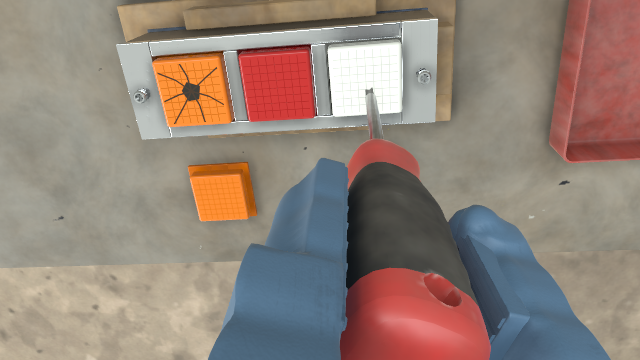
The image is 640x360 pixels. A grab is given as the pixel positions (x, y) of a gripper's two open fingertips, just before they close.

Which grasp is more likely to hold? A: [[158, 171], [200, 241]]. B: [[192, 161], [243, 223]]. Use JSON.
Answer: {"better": "B", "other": "misses"}

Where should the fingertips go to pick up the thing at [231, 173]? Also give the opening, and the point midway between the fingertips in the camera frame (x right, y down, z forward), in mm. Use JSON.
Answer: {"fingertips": [[187, 193], [261, 189]], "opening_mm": 71, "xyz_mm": [-90, 11, 438]}

